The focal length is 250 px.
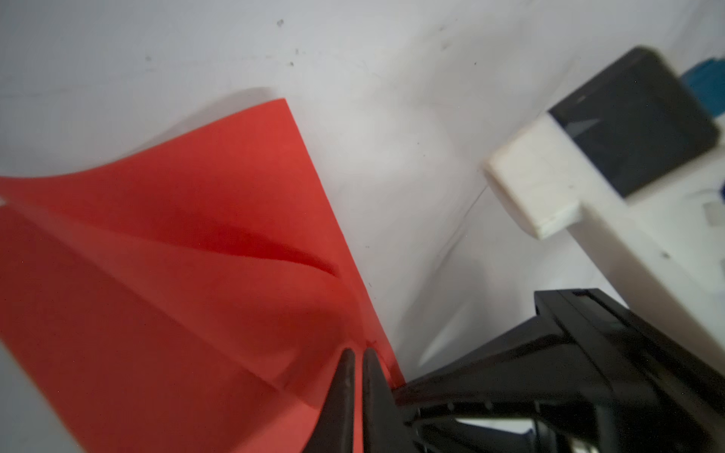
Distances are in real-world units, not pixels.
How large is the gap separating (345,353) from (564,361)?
0.07 metres

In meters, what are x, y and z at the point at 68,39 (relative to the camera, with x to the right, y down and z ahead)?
(-0.084, -0.049, 0.073)

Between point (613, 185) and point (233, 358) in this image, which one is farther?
point (233, 358)

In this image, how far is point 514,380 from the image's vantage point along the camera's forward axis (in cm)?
8.8

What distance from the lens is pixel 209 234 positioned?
8.9 centimetres

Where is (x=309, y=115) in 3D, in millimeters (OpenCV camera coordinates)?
(-20, -38, 99)

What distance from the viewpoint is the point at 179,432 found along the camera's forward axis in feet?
0.29

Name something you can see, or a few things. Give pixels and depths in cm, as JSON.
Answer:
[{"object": "paper", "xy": [176, 275], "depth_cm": 8.6}]

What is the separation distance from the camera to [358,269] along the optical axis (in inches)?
4.38

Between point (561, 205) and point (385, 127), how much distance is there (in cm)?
7.0

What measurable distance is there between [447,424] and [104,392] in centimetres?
12.8

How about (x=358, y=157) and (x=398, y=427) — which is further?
(x=358, y=157)

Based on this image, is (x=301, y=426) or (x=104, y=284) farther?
(x=301, y=426)

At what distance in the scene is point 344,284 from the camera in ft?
0.35

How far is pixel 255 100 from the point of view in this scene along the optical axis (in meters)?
0.09

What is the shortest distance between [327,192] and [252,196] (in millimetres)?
28

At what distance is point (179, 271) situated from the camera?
8.7 centimetres

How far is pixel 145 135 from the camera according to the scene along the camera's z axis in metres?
0.08
